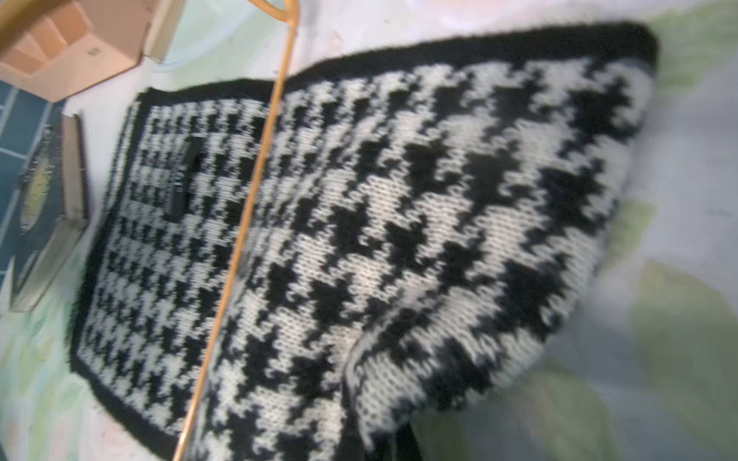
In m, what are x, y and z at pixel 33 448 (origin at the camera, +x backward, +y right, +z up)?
(-0.269, -0.321, -0.195)

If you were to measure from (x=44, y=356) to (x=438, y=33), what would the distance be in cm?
46.8

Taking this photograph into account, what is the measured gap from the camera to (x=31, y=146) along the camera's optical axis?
485 mm

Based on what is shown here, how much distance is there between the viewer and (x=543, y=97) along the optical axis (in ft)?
0.34

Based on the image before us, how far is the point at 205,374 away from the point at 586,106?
0.643 feet

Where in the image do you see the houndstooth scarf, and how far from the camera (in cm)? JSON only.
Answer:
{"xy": [398, 195], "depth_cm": 11.1}

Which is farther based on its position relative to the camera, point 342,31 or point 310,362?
point 342,31

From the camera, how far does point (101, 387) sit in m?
0.19

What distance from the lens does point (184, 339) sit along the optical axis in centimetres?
16.3

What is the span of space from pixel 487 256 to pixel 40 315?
19.52 inches

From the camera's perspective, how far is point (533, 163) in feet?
0.31

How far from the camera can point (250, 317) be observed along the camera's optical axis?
128 mm

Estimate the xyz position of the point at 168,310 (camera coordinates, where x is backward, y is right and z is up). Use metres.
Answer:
(-0.174, -0.123, -0.046)

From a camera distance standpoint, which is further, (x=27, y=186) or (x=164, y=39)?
(x=27, y=186)

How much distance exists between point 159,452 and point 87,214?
0.31m

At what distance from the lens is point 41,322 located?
1.075 feet

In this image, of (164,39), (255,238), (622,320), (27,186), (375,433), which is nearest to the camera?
(375,433)

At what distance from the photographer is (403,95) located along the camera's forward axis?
13.1 cm
